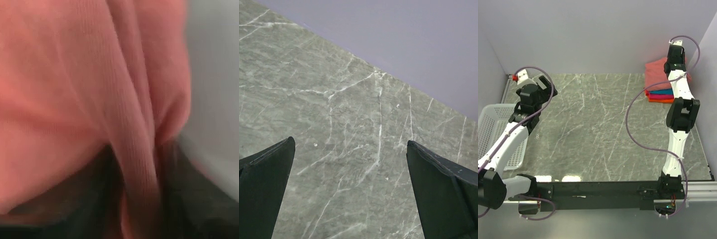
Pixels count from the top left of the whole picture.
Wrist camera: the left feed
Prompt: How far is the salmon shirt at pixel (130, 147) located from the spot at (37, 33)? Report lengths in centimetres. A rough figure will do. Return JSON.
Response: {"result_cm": 6}

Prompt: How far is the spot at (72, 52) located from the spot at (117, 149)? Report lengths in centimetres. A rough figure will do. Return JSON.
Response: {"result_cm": 4}

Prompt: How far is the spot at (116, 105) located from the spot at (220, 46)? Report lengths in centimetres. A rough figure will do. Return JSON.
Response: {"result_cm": 16}

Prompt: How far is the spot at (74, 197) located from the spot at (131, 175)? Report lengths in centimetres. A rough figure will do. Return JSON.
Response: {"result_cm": 4}

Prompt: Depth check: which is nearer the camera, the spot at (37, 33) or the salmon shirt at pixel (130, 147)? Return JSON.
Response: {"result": "salmon shirt at pixel (130, 147)"}

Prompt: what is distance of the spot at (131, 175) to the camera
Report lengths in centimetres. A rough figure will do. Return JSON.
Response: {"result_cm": 12}

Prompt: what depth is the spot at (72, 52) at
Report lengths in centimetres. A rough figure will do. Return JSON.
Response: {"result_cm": 13}

